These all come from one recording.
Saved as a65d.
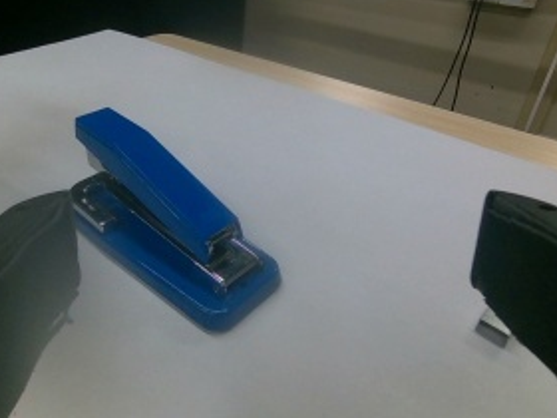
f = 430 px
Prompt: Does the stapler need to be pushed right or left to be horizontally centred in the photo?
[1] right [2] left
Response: 1

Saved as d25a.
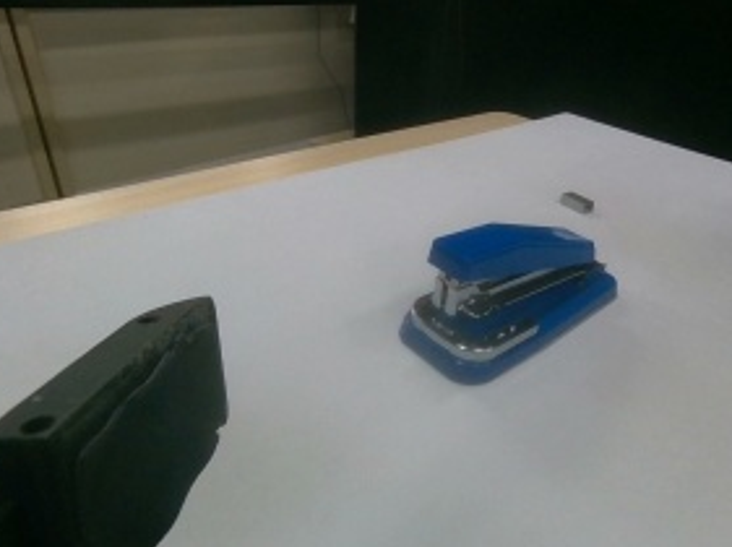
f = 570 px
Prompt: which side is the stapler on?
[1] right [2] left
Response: 1

